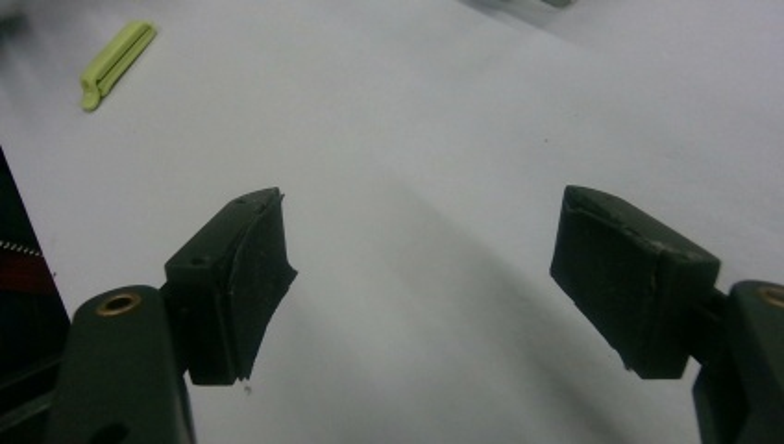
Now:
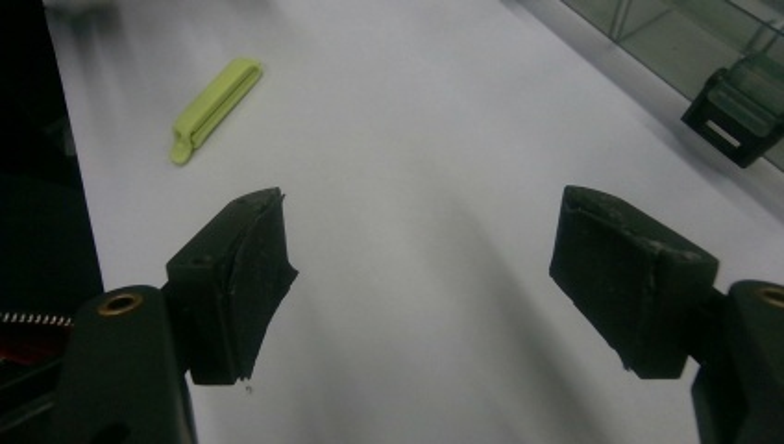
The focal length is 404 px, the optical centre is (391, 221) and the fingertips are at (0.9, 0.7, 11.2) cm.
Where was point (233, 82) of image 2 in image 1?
[130, 36]
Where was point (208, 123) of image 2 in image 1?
[112, 71]
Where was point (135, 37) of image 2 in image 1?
[44, 31]
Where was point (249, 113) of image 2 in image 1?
[148, 61]
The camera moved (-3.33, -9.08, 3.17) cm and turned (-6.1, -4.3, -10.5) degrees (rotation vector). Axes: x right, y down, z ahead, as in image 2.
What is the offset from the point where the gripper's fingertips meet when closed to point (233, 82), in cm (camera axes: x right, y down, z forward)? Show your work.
Same point in image 1: (130, 36)
Lens distortion: small
Without the rotation = (130, 36) rotated by (6.1, 4.3, 10.5) degrees = (198, -53)
Shift in y = -53 - 82 = -135 px
Pixels from centre = -53 - 221 = -274 px
Depth = (focal length * move down - pixels from centre * move ahead) / shift = (404 * (-9.08) - (-274) * 3.17) / (-135) = (-3668.32 - (-868.58)) / (-135) = -2799.74 / (-135) = 20.7 cm
Right of the camera = (x - centre x) * depth / focal length = (233 - 391) * 20.7 / 404 = -8.1 cm
Down from the camera = (y - centre y) * depth / focal length = (82 - 221) * 20.7 / 404 = -7.1 cm
From the fingertips = (right, down, depth) - fingertips = (-8.1, -7.1, 20.7) - (0.9, 0.7, 11.2) = (-9.0, -7.8, 9.5) cm
Between the fingers? no
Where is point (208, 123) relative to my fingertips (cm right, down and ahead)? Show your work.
Same point in image 1: (112, 71)
Lens distortion: small
Without the rotation = (112, 71) rotated by (6.1, 4.3, 10.5) degrees = (177, -19)
Shift in y = -19 - 123 = -142 px
Pixels from centre = -19 - 221 = -240 px
Depth = (focal length * move down - pixels from centre * move ahead) / shift = (404 * (-9.08) - (-240) * 3.17) / (-142) = (-3668.32 - (-760.8)) / (-142) = -2907.52 / (-142) = 20.5 cm
Right of the camera = (x - centre x) * depth / focal length = (208 - 391) * 20.5 / 404 = -9.3 cm
Down from the camera = (y - centre y) * depth / focal length = (123 - 221) * 20.5 / 404 = -5.0 cm
From the fingertips = (right, down, depth) - fingertips = (-9.3, -5.0, 20.5) - (0.9, 0.7, 11.2) = (-10.2, -5.7, 9.3) cm
Between the fingers? no
